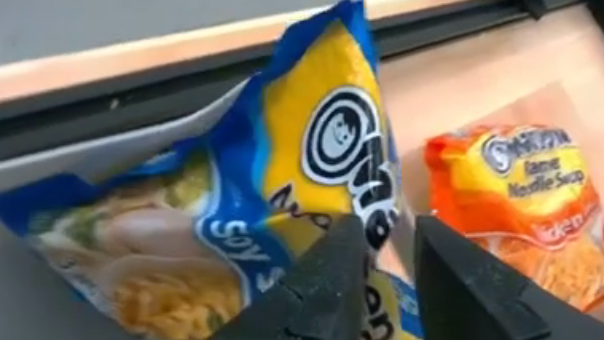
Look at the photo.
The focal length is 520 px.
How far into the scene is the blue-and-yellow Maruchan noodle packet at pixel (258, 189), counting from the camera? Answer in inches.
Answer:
roughly 5.3 inches
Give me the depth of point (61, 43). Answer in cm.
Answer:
roughly 113.6 centimetres
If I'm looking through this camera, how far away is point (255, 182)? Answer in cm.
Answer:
roughly 13.4 centimetres
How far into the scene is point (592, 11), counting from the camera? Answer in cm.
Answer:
roughly 45.2 centimetres
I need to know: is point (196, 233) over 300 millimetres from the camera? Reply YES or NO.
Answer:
NO
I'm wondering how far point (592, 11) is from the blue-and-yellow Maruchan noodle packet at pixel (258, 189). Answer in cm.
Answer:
roughly 45.1 centimetres
